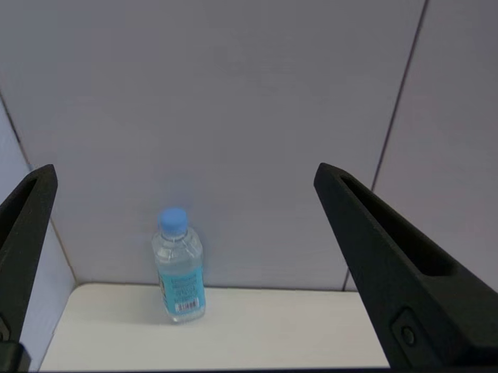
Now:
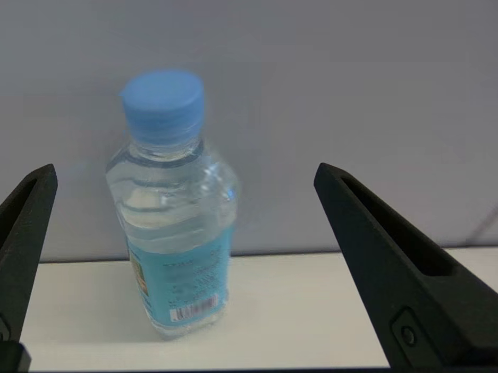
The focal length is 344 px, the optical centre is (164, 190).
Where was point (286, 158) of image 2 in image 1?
[232, 238]
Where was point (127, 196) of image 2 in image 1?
[158, 251]
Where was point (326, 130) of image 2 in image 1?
[248, 227]
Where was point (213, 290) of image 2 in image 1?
[195, 296]
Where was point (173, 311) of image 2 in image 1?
[176, 305]
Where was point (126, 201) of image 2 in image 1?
[158, 253]
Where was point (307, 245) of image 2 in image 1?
[255, 283]
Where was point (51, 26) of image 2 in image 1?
[135, 187]
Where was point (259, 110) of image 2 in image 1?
[216, 218]
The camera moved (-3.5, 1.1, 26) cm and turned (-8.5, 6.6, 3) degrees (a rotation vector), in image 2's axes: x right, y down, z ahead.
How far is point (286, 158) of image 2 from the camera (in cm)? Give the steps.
In image 1: (232, 238)
Lens distortion: small
Corrected for the turn = (232, 238) rotated by (8.5, -6.6, -3) degrees = (192, 184)
Disparity in x = 192 - 286 = -94 px
Pixels from centre = 192 - 164 = 28 px
Depth = (focal length * move right - pixels from centre * move ahead) / disparity = (344 * (-3.5) - 28 * 26) / (-94) = (-1204 - 728) / (-94) = -1932 / (-94) = 20.6 cm
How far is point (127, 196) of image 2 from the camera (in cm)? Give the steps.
In image 1: (158, 251)
Lens distortion: small
Corrected for the turn = (158, 251) rotated by (8.5, -6.6, -3) degrees = (120, 201)
Disparity in x = 120 - 127 = -7 px, too small to triangulate
Estimated depth ≈ 15.3 cm
